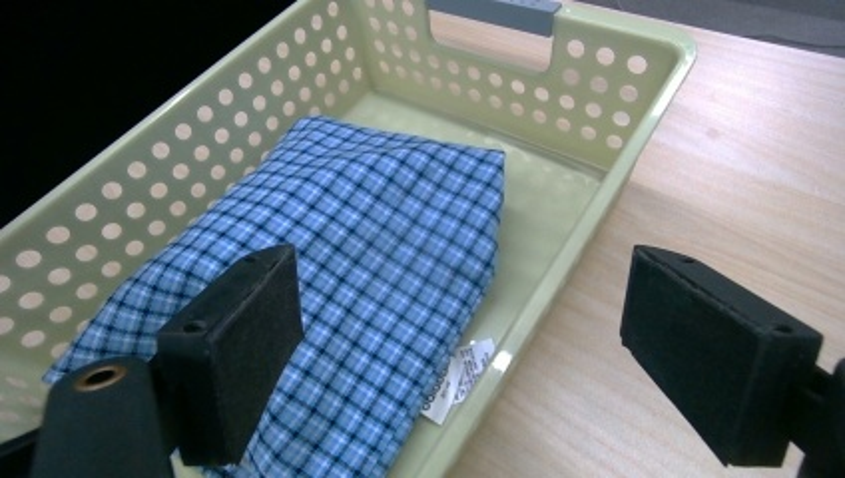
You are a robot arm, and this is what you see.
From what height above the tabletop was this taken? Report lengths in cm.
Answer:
The camera is at 20.5 centimeters.
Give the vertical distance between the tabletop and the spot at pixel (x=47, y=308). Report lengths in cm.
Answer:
It's 4.4 centimeters up.
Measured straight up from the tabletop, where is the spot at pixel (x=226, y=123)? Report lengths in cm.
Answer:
It's 5.6 centimeters up.
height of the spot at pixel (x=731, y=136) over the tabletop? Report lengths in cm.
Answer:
Its height is 0.0 centimeters.
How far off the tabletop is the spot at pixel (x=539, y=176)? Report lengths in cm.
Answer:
It's 0.0 centimeters up.
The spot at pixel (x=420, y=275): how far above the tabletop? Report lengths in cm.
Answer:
Its height is 2.3 centimeters.
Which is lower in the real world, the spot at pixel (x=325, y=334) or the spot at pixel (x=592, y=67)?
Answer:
It's the spot at pixel (x=325, y=334).
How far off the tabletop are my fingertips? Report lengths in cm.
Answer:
The tips are 10.7 centimeters up.
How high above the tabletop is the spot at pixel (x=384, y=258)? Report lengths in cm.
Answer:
It's 3.0 centimeters up.
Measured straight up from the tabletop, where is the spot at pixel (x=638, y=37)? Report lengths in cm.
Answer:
Its height is 8.1 centimeters.
